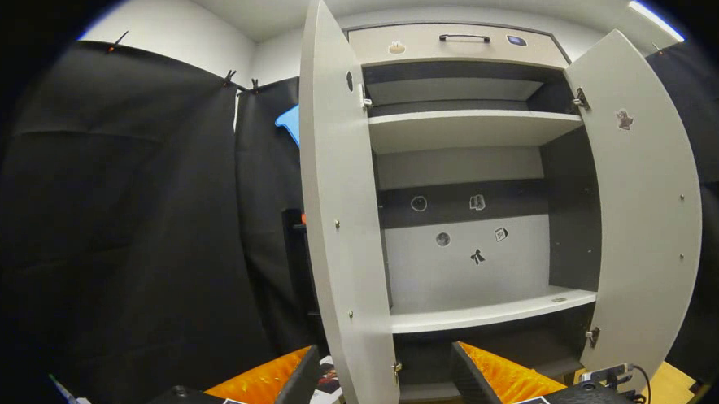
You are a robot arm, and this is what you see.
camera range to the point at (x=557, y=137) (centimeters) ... 50
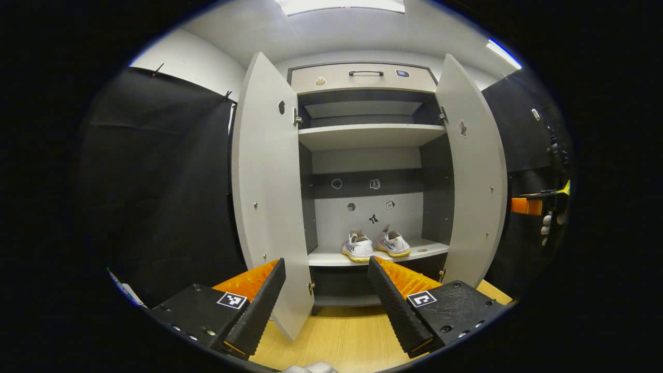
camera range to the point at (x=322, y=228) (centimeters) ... 70
